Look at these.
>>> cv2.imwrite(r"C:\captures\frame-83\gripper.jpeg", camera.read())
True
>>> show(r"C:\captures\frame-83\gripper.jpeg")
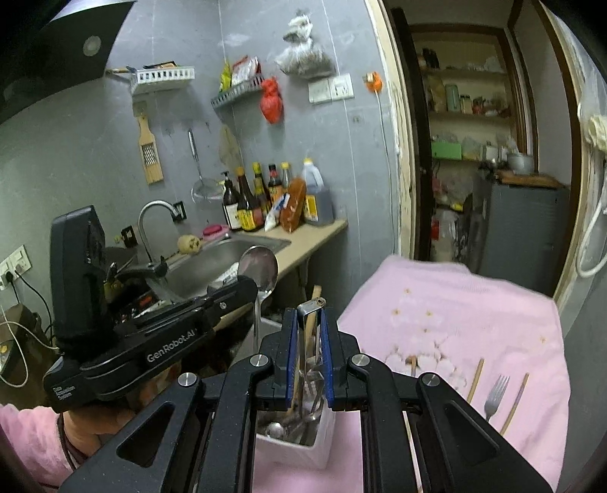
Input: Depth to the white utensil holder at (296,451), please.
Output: About 137 mm
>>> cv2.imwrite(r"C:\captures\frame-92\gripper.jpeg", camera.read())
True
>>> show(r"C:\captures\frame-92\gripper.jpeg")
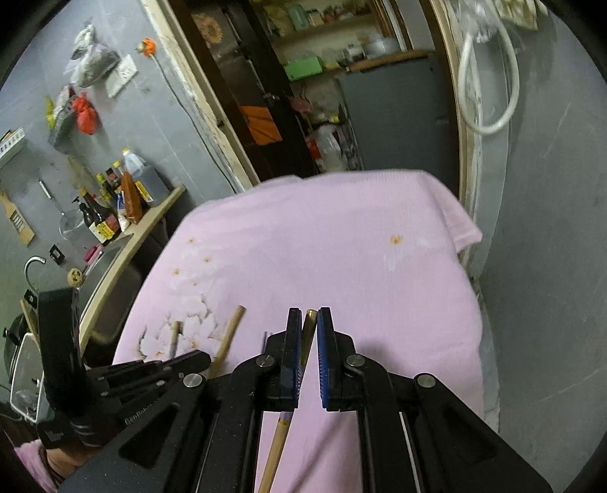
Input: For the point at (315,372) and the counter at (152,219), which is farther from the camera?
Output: The counter at (152,219)
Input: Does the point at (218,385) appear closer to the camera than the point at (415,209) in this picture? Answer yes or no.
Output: Yes
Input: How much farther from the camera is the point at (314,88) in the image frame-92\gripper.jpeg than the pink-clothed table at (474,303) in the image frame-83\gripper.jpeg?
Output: 1127 mm
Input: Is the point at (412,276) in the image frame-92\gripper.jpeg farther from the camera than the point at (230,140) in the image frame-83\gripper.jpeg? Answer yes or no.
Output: No
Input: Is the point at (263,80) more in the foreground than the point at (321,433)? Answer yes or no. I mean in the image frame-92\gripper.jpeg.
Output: No
